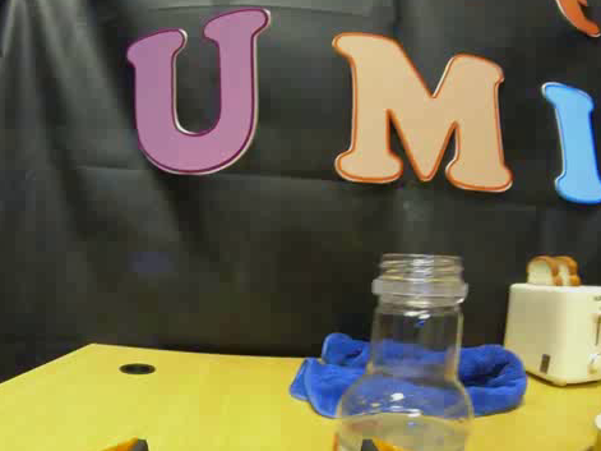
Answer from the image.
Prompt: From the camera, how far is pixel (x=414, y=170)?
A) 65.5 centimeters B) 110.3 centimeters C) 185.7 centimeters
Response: A)

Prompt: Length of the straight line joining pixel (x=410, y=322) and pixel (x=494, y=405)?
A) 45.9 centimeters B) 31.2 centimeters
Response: B)

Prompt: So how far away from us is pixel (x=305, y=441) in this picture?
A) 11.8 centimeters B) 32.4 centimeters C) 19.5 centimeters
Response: B)

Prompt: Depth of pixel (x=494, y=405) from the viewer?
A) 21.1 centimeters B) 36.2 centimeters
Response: B)

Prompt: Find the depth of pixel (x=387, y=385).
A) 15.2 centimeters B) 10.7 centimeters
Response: A)

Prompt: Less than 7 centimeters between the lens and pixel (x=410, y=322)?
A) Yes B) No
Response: B)

